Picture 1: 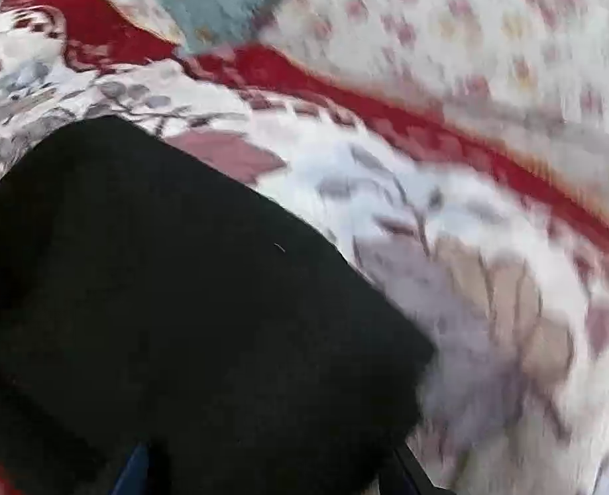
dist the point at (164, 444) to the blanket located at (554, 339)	0.189 m
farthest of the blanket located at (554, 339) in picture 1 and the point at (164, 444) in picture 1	the blanket located at (554, 339) in picture 1
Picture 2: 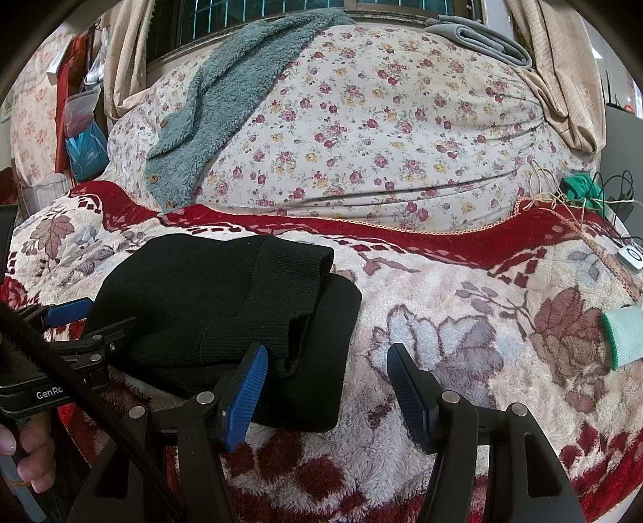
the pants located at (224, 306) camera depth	0.164 m
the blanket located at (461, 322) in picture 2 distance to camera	0.210 m
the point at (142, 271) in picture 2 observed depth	0.185 m
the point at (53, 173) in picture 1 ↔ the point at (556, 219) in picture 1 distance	0.333 m
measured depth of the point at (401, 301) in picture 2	0.231 m
